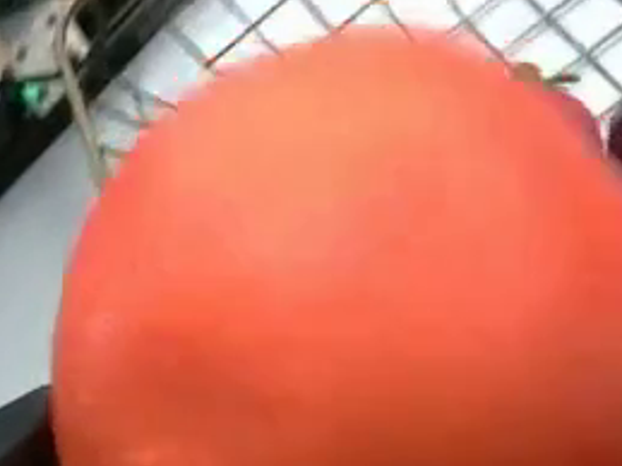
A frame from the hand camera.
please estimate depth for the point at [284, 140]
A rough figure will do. 7 cm
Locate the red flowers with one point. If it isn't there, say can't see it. can't see it
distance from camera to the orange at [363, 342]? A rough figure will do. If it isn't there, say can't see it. 6 cm
